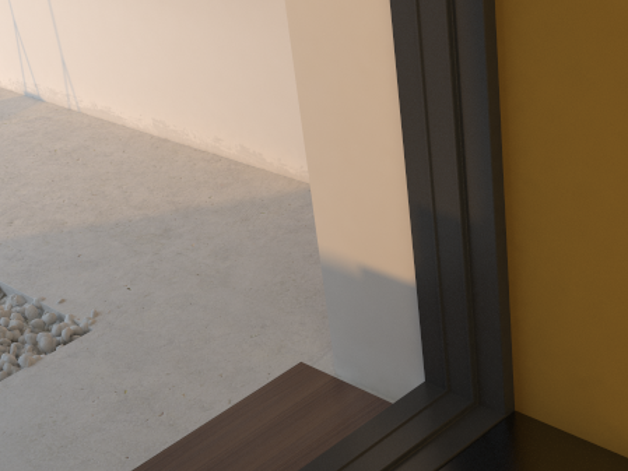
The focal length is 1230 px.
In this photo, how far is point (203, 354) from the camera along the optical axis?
3516 millimetres

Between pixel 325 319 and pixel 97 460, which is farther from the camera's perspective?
pixel 325 319

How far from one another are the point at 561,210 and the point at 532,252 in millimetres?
142

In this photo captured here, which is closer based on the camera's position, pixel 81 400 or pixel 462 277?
pixel 462 277

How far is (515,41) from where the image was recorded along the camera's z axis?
2.45 metres

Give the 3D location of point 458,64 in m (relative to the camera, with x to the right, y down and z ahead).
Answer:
(0.29, -0.34, 2.53)

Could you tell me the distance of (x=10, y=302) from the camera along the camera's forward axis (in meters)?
4.01

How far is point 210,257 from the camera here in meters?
4.04

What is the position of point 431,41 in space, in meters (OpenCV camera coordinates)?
(0.24, -0.39, 2.54)

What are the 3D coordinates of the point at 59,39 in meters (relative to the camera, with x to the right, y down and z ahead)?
(-1.09, -0.83, 5.29)

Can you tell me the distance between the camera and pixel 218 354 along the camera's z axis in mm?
3506

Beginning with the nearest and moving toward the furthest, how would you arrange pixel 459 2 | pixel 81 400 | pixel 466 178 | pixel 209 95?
pixel 459 2 → pixel 466 178 → pixel 81 400 → pixel 209 95

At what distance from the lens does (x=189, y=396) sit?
3.33 m

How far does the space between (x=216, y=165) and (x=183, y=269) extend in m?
0.81

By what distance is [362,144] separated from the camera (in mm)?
2888

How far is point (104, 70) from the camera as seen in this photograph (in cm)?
514

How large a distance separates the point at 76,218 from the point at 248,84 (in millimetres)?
787

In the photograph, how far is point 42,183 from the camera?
4.77 metres

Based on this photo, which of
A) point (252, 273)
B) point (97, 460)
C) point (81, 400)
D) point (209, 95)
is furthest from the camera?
point (209, 95)

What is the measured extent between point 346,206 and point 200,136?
190 centimetres

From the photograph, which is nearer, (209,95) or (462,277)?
(462,277)

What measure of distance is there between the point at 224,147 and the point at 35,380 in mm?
1523

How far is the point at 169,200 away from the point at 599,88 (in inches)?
93.8
